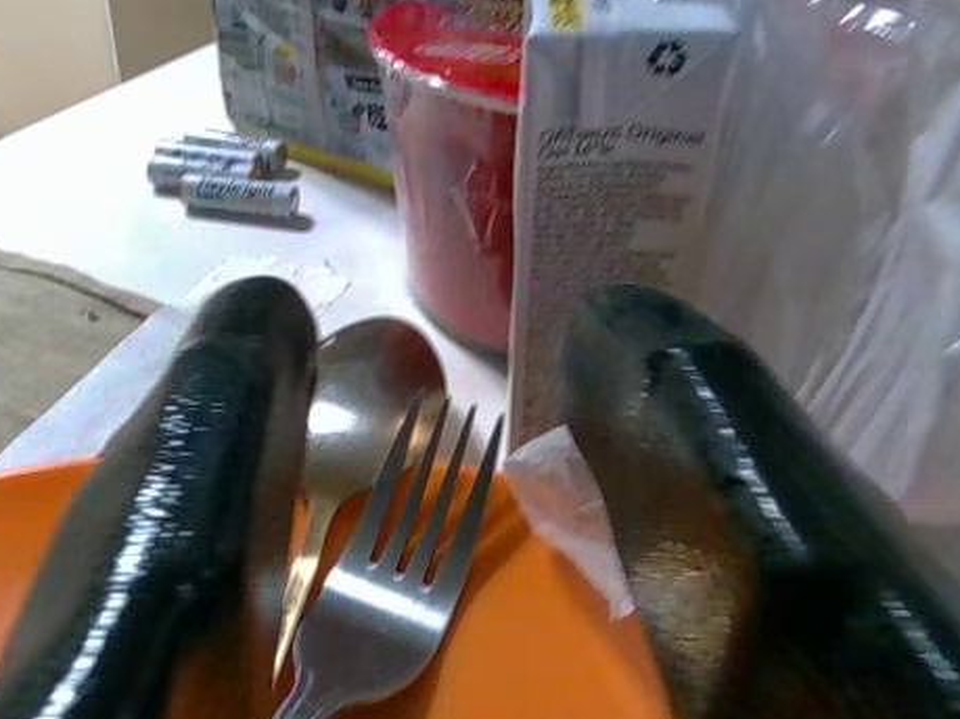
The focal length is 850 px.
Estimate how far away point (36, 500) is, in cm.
18.2
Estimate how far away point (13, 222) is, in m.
0.319
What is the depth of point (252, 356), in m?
0.083
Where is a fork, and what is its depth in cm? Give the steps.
Location: (369, 636)
Edge pixels: (333, 568), (447, 626)
Span in pixels = √((447 - 333)² + (626 - 568)²) = 128 px
Actual span ≈ 2.4 cm
Distance from the camera = focal length × actual span / span in pixels = 850 × 2.4 / 128 = 15.9 cm
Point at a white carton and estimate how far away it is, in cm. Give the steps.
Location: (626, 72)
Edge pixels: (517, 186), (708, 196)
Span in pixels = √((708 - 517)² + (196 - 186)²) = 191 px
Actual span ≈ 3.0 cm
Distance from the camera = focal length × actual span / span in pixels = 850 × 3.0 / 191 = 13.4 cm
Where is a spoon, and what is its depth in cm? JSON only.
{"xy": [375, 364], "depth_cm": 21.8}
